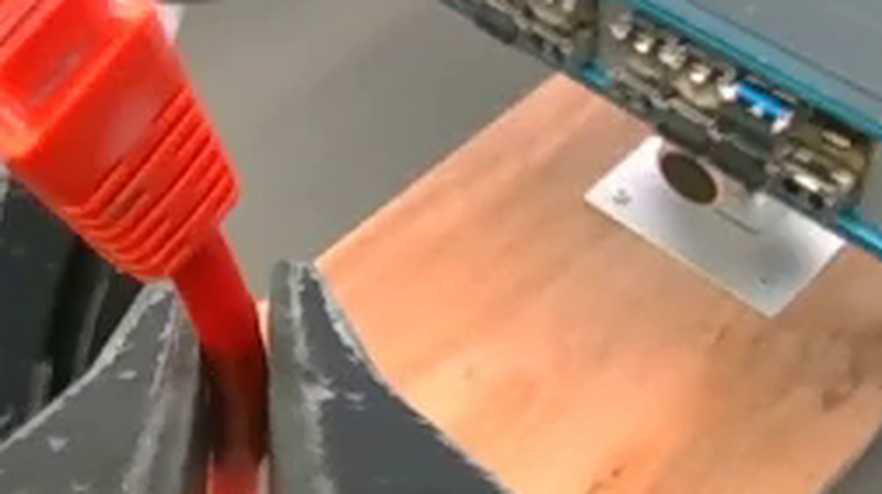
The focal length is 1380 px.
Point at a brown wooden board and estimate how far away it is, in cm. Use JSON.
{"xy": [677, 425], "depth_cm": 54.3}
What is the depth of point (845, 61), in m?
0.274
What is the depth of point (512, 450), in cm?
54.4
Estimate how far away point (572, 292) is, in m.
0.594
